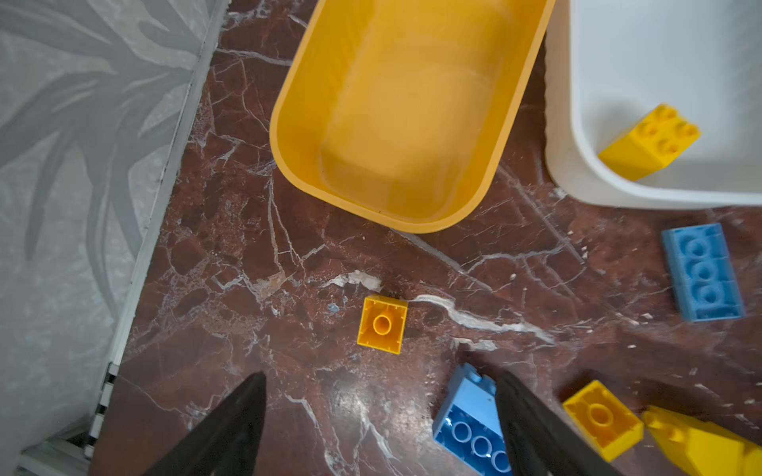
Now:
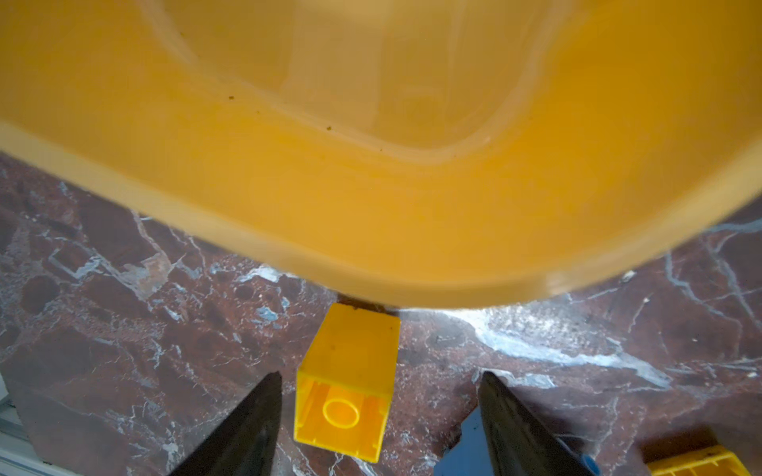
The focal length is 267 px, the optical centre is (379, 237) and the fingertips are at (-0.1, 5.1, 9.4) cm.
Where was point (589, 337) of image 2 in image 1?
[505, 312]
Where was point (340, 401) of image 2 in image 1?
[382, 316]
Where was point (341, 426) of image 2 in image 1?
[381, 334]
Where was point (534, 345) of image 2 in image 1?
[479, 319]
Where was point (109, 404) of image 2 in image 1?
[193, 396]
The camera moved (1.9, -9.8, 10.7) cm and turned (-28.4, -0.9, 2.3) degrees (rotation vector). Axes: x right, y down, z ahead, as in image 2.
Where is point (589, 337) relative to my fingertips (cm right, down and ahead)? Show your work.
In image 1: (505, 312)
Lens distortion: small
Without the rotation = (505, 312) rotated by (28.4, 0.9, -2.3) degrees = (509, 172)
Parallax in y = 172 - 337 = -165 px
Pixels from centre = 172 - 237 = -65 px
Depth = (focal length × move down - pixels from centre × move ahead) / parallax = (267 × (-9.8) - (-65) × 10.7) / (-165) = (-2616.6 - (-695.5)) / (-165) = -1921.1 / (-165) = 11.6 cm
Right of the camera ≈ 9.2 cm
Down from the camera ≈ 4.1 cm
From the fingertips = (right, down, depth) - fingertips = (9.2, 4.1, 11.6) - (-0.1, 5.1, 9.4) = (9.3, -1.0, 2.2) cm
Between the fingers? no
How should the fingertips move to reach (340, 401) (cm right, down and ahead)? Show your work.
In image 1: (382, 316)
Lens distortion: small
Without the rotation = (382, 316) rotated by (28.4, 0.9, -2.3) degrees = (387, 180)
Parallax in y = 180 - 401 = -221 px
Pixels from centre = 180 - 237 = -57 px
Depth = (focal length × move down - pixels from centre × move ahead) / parallax = (267 × (-9.8) - (-57) × 10.7) / (-221) = (-2616.6 - (-609.9)) / (-221) = -2006.7 / (-221) = 9.1 cm
Right of the camera ≈ -1.3 cm
Down from the camera ≈ 5.2 cm
From the fingertips = (right, down, depth) - fingertips = (-1.3, 5.2, 9.1) - (-0.1, 5.1, 9.4) = (-1.2, 0.1, -0.3) cm
Between the fingers? yes
